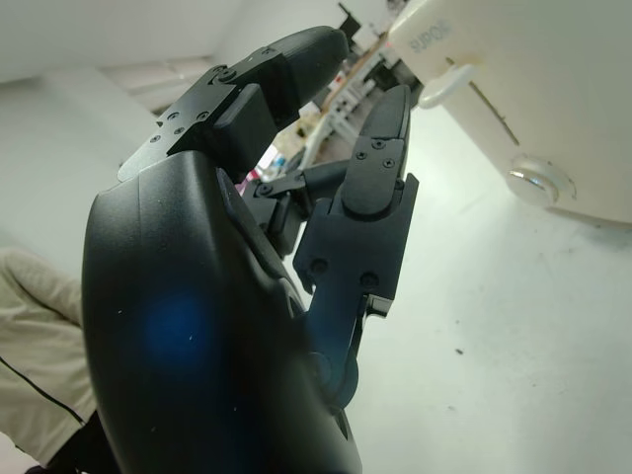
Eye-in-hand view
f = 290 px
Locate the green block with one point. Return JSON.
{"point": null}
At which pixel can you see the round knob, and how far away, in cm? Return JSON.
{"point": [537, 180], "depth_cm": 15.5}
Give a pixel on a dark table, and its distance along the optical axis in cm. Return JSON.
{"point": null, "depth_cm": null}
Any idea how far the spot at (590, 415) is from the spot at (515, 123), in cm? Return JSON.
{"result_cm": 13.3}
